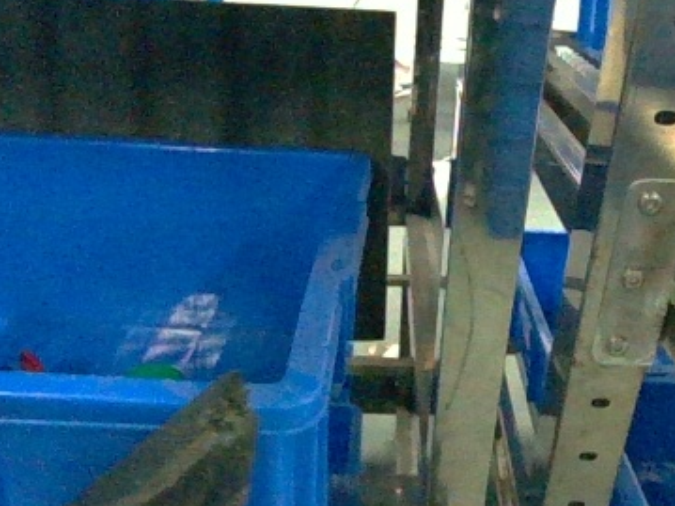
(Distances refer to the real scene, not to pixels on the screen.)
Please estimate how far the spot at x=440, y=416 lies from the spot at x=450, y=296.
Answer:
84 millimetres.
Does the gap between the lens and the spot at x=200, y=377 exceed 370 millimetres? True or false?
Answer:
True.
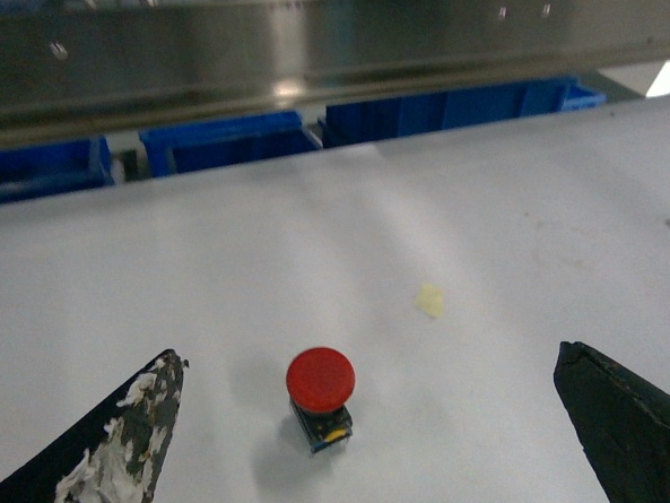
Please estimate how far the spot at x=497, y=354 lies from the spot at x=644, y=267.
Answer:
195 millimetres.
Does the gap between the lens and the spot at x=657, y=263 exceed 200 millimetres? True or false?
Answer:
True.
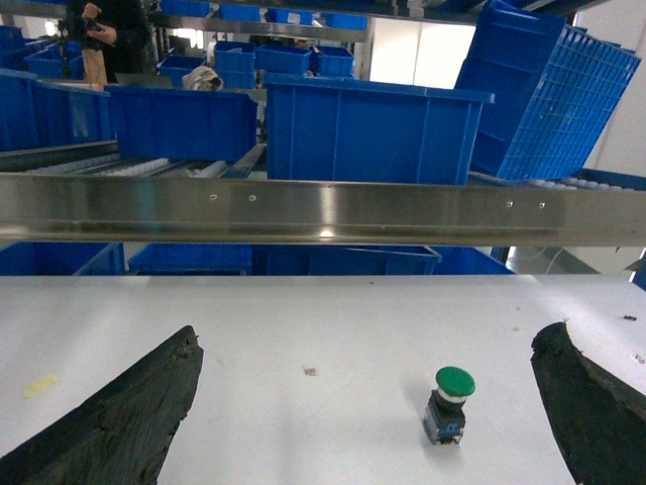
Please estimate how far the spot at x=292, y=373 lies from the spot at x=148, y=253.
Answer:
1031 millimetres.
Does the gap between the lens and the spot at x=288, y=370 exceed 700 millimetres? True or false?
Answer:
False.
